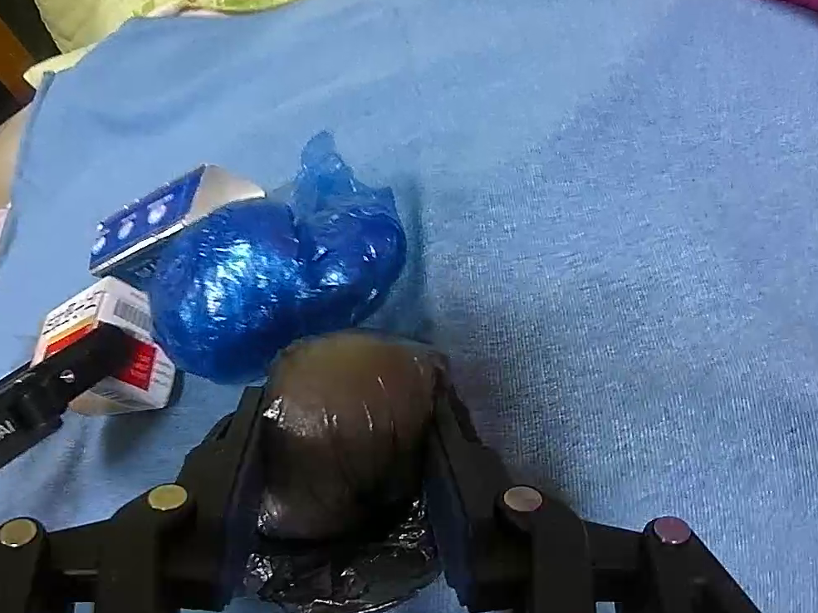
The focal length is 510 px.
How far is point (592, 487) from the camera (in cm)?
12.5
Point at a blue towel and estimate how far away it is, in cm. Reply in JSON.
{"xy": [701, 270], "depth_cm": 14.7}
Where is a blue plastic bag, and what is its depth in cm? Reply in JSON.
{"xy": [267, 274], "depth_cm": 17.0}
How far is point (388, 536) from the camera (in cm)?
10.4
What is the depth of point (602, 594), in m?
0.063
